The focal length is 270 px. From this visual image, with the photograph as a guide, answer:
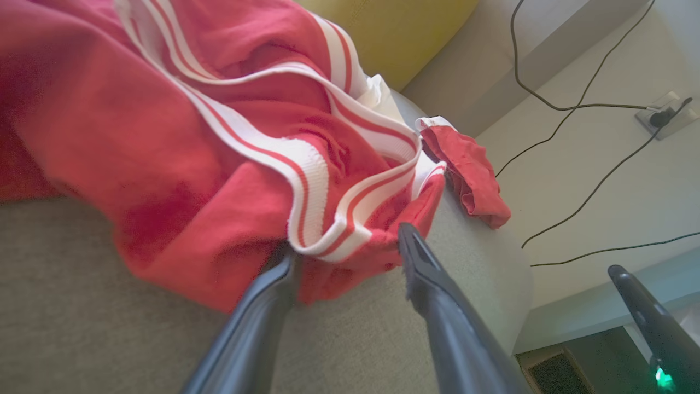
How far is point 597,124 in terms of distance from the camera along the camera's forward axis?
69.7 cm

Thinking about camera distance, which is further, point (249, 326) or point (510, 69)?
point (510, 69)

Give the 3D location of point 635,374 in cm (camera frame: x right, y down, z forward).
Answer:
(59.7, 34.6, 51.4)

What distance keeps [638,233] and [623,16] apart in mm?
551

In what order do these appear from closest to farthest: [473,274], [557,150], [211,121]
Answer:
[211,121], [473,274], [557,150]

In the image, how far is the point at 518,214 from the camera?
0.840 m

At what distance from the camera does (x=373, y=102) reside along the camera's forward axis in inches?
6.18

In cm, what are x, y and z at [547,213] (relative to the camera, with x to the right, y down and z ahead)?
(59.5, 1.5, 79.1)

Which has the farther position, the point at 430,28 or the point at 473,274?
the point at 430,28

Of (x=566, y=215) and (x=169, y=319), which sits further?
(x=566, y=215)

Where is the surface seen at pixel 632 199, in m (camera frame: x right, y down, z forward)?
(0.741, -0.025, 0.666)

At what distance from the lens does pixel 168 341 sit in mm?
93

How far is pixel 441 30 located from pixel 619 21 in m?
0.469

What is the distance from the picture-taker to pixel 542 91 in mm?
774

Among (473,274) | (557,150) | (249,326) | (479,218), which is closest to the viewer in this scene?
(249,326)

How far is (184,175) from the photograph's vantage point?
86 mm

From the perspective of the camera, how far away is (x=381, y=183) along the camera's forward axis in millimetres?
118

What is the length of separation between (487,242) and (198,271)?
37.7 cm

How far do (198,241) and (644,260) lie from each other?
1.010 m

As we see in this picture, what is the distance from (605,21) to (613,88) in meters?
0.173

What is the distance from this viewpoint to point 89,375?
0.075 m

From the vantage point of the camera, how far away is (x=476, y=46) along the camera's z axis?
24.96 inches

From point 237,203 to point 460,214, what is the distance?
317 millimetres
